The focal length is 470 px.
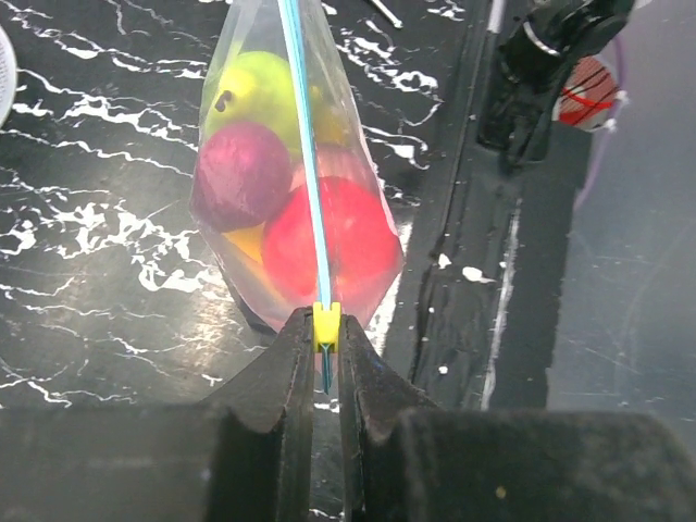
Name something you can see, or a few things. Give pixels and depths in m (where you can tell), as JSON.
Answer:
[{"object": "red round fruit", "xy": [332, 239]}, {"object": "small yellow slider", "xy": [325, 324], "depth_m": 0.133}, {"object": "yellow-green fruit", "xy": [256, 87]}]

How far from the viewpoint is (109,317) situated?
377 mm

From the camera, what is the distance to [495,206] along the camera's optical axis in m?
0.452

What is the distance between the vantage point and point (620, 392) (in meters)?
0.426

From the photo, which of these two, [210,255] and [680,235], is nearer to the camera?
[210,255]

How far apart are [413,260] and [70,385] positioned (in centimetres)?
30.4

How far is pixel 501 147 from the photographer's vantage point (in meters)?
0.465

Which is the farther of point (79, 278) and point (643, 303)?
point (643, 303)

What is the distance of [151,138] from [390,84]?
23.3 centimetres

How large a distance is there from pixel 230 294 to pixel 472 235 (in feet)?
0.745

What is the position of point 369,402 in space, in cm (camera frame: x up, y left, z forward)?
(-2.3, -0.3, 7.7)

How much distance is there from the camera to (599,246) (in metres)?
0.457

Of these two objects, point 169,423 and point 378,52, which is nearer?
point 169,423

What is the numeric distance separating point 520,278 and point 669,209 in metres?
0.183

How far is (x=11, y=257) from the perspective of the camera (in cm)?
37.7

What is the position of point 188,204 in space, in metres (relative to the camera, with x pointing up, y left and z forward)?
(0.049, 0.140, 0.408)

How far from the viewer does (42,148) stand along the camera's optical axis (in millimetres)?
401

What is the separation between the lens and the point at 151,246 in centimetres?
39.6
